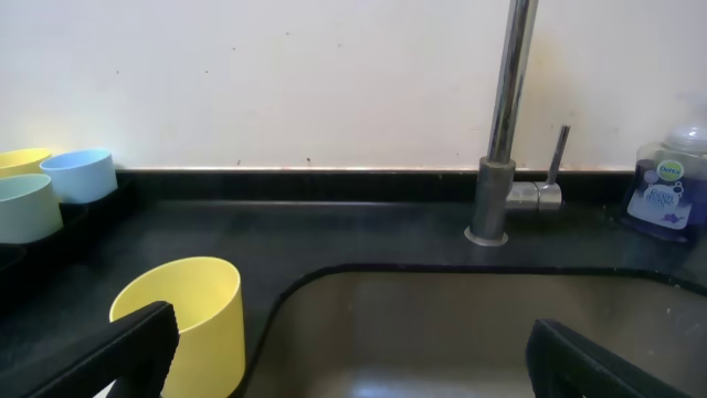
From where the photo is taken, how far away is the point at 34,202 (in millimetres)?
377

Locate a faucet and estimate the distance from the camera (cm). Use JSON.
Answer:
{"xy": [503, 123], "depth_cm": 37.0}

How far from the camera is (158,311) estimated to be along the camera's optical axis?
0.297ft

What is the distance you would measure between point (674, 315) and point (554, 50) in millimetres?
323

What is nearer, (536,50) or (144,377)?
(144,377)

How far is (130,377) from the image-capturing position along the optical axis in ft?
0.258

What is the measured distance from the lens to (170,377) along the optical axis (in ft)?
0.683

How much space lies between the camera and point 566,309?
39.0 cm

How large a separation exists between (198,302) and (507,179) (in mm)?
322

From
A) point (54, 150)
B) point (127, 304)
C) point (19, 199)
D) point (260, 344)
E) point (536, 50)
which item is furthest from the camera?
point (54, 150)

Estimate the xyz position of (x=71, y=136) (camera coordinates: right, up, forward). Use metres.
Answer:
(-0.409, 0.096, 0.523)

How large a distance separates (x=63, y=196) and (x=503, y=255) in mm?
533

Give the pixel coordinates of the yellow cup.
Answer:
(182, 322)

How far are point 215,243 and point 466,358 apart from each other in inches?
12.81

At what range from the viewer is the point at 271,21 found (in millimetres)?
445

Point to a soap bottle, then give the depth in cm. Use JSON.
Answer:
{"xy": [673, 187], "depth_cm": 41.2}

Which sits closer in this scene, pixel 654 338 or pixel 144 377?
pixel 144 377

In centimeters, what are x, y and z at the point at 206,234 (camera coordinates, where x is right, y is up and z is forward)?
(-18.3, -4.1, 45.3)

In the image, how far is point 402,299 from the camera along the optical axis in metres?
0.396

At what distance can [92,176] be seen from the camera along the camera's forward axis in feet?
1.498
